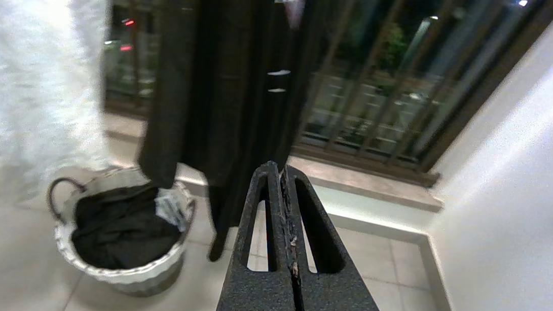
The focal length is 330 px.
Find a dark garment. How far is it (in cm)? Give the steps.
Location: (122, 237)
Endpoints: (73, 241), (162, 219)
Size in the image = √((162 − 73)² + (241 − 219)²) = 92 px
True size ≈ 24.1 cm
Depth = focal length × true size ÷ size in the image = 330 × 24.1 ÷ 92 = 86.4 cm
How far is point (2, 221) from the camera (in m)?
1.173
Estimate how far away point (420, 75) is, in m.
1.072
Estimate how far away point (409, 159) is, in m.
1.310
